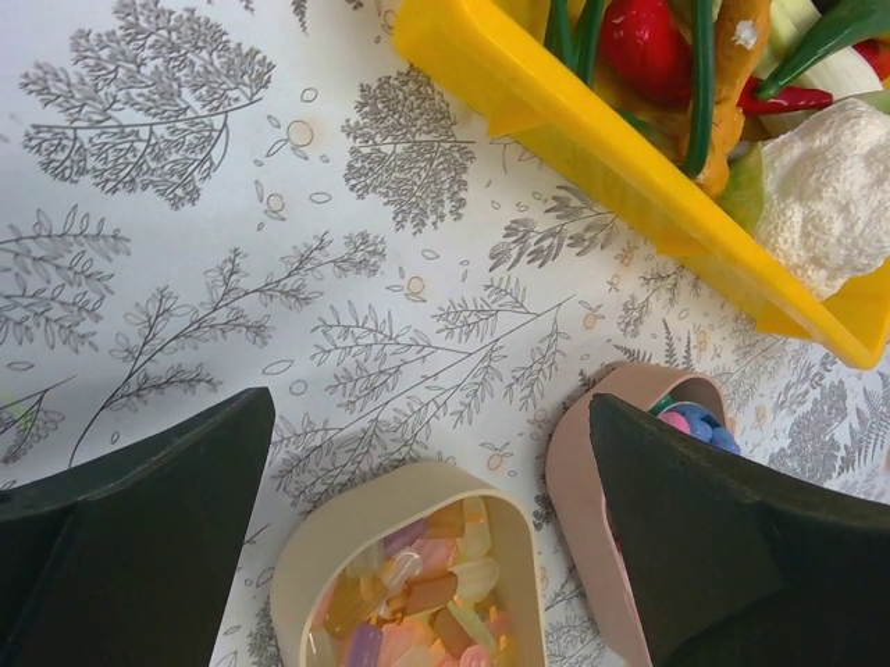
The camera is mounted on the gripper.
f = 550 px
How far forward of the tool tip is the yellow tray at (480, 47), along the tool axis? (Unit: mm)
Approximately 81 millimeters.
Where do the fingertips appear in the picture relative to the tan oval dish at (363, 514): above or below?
The fingertips appear above the tan oval dish at (363, 514) in the picture.
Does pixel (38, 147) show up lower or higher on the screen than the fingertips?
Pixel (38, 147) is higher in the shot.
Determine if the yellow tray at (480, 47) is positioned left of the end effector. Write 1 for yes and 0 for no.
0
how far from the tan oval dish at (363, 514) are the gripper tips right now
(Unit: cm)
6.7 centimeters in a straight line.
